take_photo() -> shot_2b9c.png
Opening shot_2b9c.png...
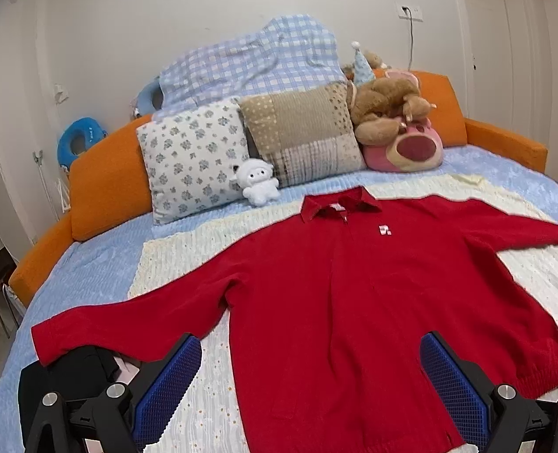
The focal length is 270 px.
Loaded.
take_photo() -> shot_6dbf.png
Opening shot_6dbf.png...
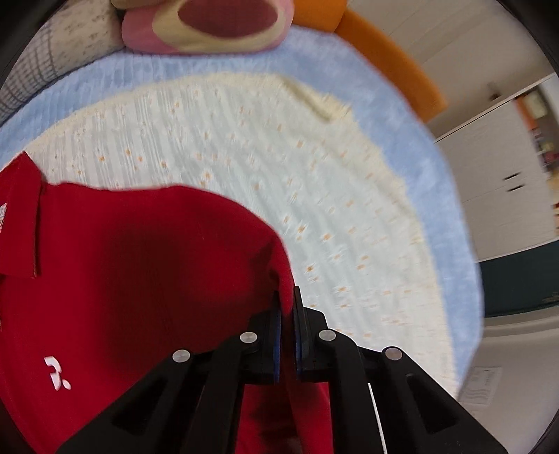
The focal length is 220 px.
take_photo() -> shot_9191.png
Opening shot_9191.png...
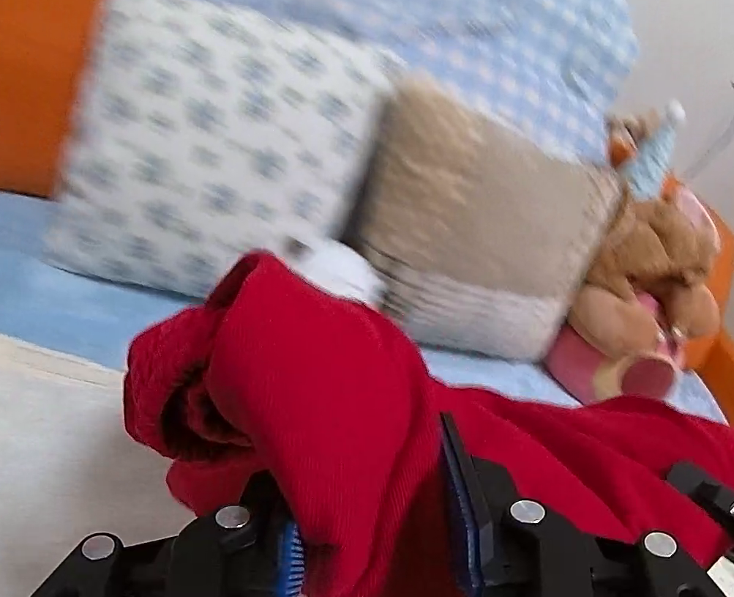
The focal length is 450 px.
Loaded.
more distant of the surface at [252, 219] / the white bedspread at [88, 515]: the surface at [252, 219]
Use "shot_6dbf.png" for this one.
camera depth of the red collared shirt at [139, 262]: 13 centimetres
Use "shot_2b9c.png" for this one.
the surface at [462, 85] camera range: 123 centimetres
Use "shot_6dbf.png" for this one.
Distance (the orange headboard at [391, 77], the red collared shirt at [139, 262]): 64 centimetres
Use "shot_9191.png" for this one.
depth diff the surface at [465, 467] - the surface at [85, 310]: -40 centimetres
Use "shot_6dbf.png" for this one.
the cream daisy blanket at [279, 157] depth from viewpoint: 21 centimetres
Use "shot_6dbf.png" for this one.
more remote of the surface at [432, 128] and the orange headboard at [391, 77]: the surface at [432, 128]
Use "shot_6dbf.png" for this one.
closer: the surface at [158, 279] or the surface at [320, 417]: the surface at [320, 417]
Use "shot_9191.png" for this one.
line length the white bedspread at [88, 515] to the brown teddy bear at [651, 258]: 82 centimetres
